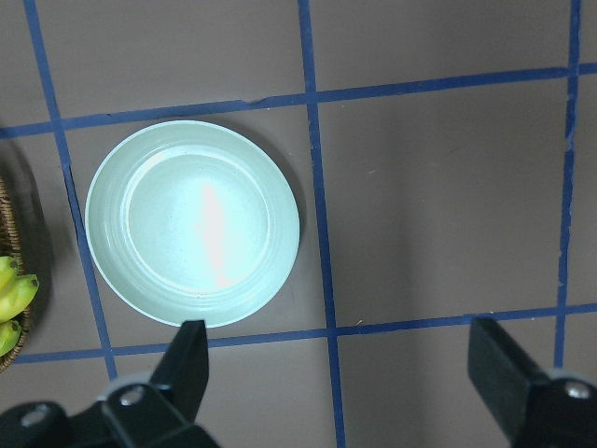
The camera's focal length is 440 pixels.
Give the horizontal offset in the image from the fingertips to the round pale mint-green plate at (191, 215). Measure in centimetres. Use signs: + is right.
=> -12.7
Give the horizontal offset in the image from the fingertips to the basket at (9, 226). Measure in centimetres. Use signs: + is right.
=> -28.5
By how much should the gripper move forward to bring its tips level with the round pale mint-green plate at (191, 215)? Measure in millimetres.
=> 262
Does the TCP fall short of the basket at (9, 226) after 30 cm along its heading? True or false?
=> False
